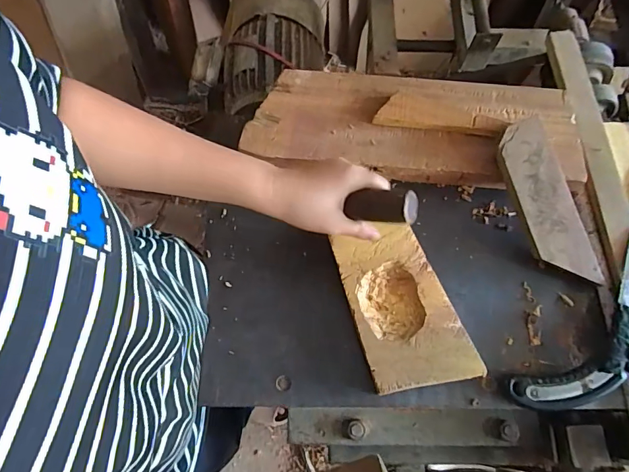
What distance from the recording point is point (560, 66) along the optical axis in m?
0.633

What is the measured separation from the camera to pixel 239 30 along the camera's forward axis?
0.958 metres

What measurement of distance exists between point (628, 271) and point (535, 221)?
12.5 cm

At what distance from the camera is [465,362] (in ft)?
1.557

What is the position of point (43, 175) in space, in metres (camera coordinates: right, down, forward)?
(-0.117, -0.026, 0.181)

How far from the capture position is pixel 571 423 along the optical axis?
1.679 feet

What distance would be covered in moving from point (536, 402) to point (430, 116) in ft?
1.191

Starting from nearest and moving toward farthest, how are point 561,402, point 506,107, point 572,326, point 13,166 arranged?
point 13,166 → point 561,402 → point 572,326 → point 506,107

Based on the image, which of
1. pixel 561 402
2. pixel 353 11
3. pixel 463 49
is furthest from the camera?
pixel 353 11

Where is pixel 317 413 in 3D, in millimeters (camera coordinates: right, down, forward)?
(4, 228, 536)

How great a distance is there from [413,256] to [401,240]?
0.96 inches

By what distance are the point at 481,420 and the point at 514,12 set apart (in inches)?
49.96

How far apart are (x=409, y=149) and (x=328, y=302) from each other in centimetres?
22.4

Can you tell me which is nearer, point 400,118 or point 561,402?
point 561,402

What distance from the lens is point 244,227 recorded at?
1.818 ft

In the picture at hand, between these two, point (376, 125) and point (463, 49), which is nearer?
point (376, 125)

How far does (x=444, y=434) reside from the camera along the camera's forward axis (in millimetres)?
527

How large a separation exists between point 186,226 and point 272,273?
131mm

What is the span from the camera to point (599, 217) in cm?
53.3

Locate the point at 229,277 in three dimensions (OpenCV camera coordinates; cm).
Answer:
(-10.8, 5.3, 53.3)

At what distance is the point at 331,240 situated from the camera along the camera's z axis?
518 millimetres

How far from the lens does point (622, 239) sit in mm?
523

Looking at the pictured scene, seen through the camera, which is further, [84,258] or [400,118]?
[400,118]
